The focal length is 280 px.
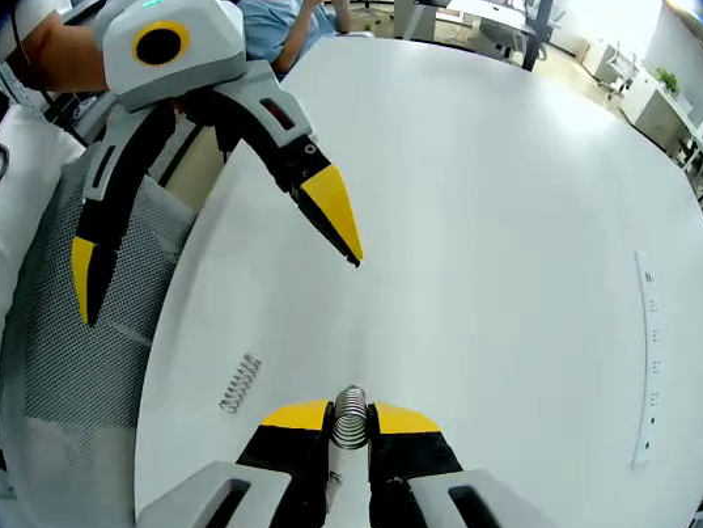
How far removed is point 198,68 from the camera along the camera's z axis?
0.10 m

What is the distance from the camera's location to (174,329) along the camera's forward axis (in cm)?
22.5

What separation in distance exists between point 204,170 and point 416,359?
1.50 m

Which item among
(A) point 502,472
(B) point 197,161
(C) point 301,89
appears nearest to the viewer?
(A) point 502,472

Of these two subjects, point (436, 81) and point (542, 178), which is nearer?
point (542, 178)

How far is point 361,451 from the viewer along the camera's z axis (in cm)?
18.2

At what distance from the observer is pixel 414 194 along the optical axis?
0.27 metres

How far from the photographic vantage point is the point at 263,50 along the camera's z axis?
1.954 ft

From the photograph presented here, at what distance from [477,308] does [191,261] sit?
280 mm

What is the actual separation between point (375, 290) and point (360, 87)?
31.8cm

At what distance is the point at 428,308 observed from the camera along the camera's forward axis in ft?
0.74

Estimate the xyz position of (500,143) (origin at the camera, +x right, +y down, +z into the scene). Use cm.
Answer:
(19.9, -16.1, 30.7)

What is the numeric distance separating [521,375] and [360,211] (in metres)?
0.22

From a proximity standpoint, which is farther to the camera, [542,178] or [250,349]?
[542,178]

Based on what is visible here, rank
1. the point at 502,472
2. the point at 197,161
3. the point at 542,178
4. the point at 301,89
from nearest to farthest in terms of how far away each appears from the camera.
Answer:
the point at 502,472, the point at 542,178, the point at 301,89, the point at 197,161

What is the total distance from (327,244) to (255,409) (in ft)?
0.52

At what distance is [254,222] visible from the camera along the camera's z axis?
26.8 centimetres

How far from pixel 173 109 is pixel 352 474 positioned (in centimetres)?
28.4

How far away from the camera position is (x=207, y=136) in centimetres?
142.3

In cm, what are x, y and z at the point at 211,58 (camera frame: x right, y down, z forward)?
(-6.5, -9.9, 9.3)

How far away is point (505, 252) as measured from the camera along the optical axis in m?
0.24

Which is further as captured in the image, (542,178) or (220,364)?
(542,178)

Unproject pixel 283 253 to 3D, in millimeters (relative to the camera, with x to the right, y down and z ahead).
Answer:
(-63, -10, 253)
